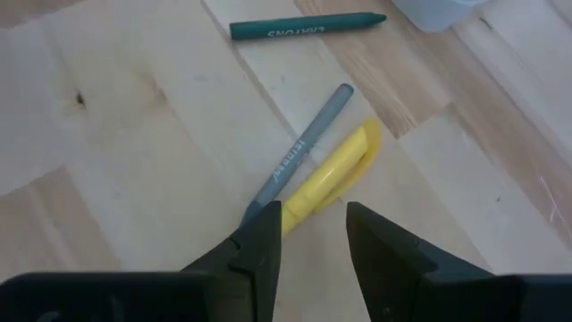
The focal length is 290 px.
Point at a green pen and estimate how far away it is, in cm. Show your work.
Position in the image: (360, 21)
Opposite edges: (231, 32), (386, 18)
Apparent size = sqrt((386 - 231)^2 + (32 - 18)^2) = 156 px
True size: about 8.8 cm
Depth = focal length * true size / apparent size = 290 * 8.8 / 156 = 16.4 cm
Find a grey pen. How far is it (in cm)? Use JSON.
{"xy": [282, 173], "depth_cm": 13.7}
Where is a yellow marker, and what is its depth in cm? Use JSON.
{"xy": [324, 187], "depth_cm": 13.3}
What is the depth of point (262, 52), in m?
0.152
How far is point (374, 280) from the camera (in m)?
0.080
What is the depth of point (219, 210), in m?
0.130
